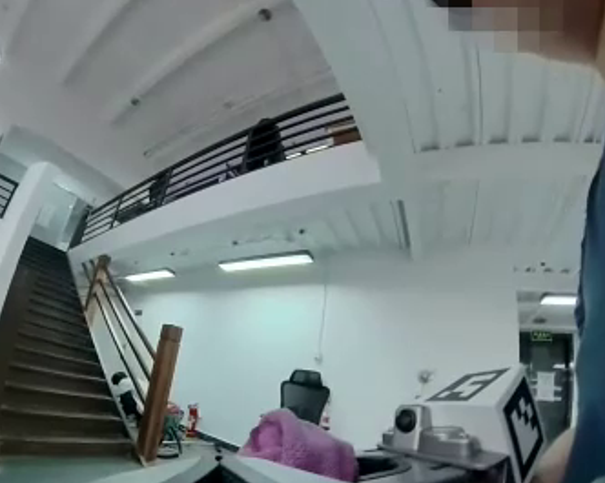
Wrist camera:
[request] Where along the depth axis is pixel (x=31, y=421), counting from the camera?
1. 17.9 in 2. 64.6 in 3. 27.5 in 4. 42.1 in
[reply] 4.
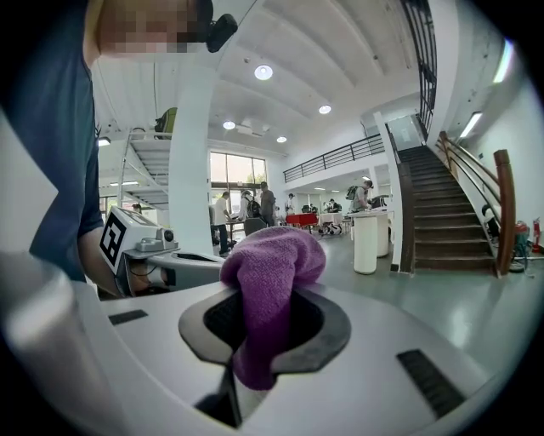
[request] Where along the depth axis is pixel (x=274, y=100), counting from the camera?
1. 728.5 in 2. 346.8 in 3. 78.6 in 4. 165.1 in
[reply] 4.
